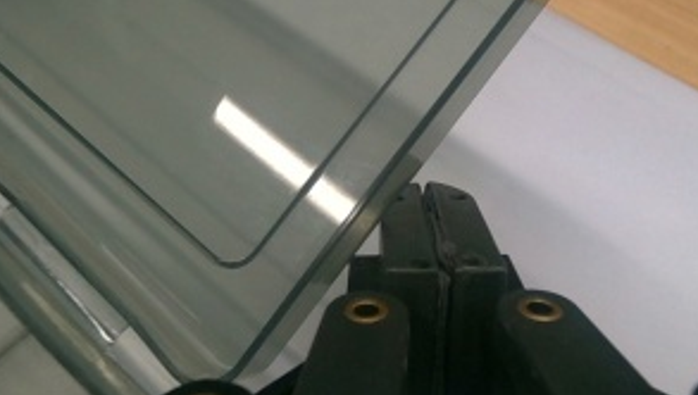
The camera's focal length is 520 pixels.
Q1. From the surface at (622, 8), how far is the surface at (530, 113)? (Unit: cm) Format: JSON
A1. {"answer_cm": 10.6}

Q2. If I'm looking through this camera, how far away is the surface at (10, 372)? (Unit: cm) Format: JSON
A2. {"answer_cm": 11.5}

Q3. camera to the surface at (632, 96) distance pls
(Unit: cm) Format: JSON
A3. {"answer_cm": 16.6}

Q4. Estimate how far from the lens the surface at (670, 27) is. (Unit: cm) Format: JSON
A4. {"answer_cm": 21.7}

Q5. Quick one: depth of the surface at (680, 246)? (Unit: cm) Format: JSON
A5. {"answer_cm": 13.7}

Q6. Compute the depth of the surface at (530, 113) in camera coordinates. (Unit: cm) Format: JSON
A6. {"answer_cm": 16.1}

